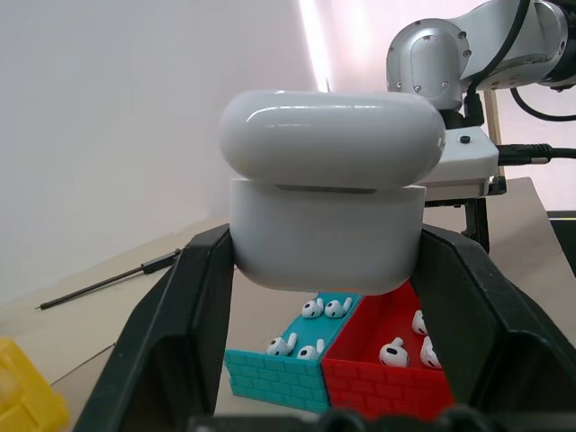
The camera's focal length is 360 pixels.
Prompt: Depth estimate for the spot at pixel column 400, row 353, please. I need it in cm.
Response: 21.1 cm

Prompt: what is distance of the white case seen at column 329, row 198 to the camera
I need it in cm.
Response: 8.6 cm

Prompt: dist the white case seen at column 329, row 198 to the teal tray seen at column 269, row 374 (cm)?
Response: 16.0 cm

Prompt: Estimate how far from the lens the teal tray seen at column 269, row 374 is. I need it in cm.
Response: 21.0 cm

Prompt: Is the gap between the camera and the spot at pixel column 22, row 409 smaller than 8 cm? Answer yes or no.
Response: No

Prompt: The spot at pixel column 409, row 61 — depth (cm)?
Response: 26.5 cm

